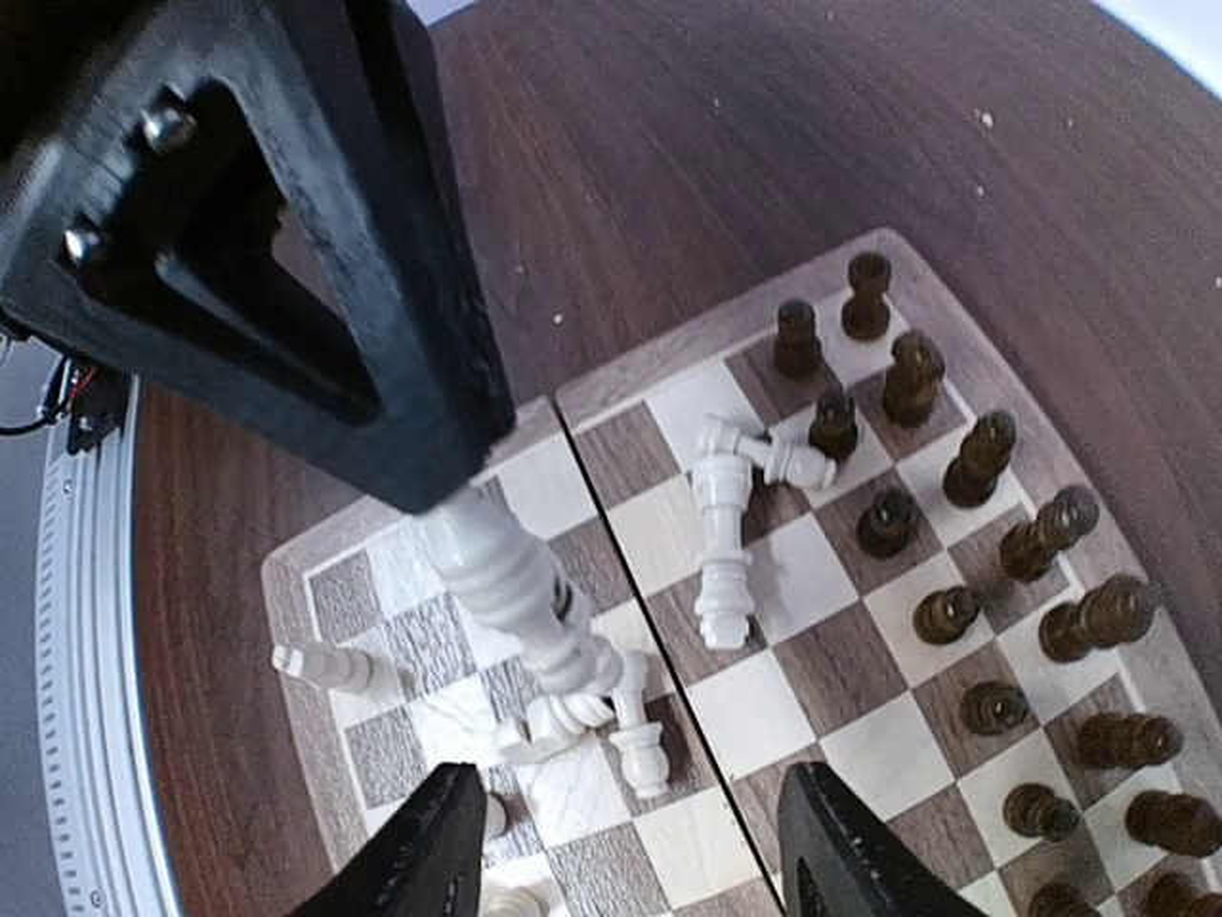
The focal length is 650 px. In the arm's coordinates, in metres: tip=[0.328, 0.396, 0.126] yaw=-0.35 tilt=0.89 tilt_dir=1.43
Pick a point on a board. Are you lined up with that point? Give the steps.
Board: pixel (833, 679)
Going straight down, the gripper lands at: (707, 774)
Gap right in the image ≈ 0.037 m
Gap up in the image ≈ 0.025 m
Image right, in the arm's axes = (cos(yaw), sin(yaw)) = (cos(-0.35), sin(-0.35)) = (0.939, -0.343)
Image up, in the arm's axes = (-sin(yaw), cos(yaw)) = (0.343, 0.939)
Move = gap right * image right + gap up * image up = 0.037 * (0.939, -0.343) + 0.025 * (0.343, 0.939) = (0.043, 0.011) m
New position = tip + move = (0.328, 0.396) + (0.043, 0.011) = (0.371, 0.407) m
Length of the move = sqrt(0.043^2 + 0.011^2) = 0.044 m
Lined up (within 0.02 m)? 0.044 >= 0.02, so no
